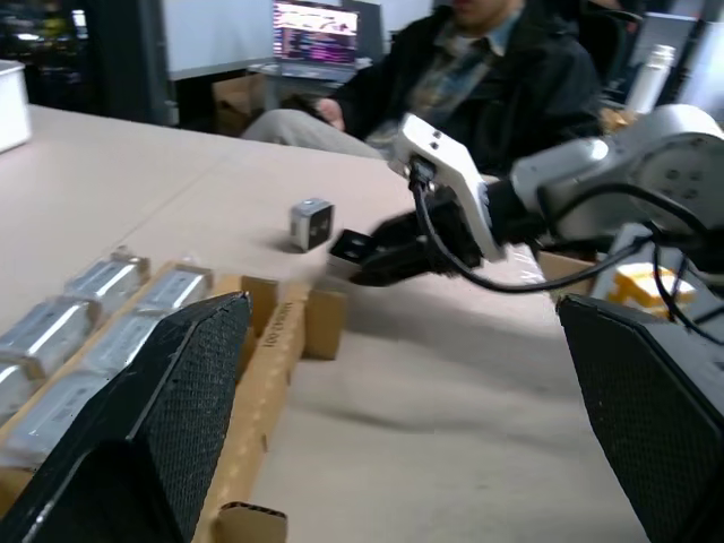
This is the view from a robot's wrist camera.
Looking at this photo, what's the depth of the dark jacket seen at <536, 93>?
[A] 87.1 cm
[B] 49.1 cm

[A]

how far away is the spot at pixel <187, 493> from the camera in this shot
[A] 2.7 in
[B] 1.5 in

[A]

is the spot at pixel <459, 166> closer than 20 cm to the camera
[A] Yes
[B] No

[B]

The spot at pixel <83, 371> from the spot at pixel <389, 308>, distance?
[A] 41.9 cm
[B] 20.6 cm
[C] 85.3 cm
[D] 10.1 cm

[B]

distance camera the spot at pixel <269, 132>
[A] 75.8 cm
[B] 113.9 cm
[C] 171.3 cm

[A]

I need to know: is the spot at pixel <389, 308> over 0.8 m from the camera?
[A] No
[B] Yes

[A]

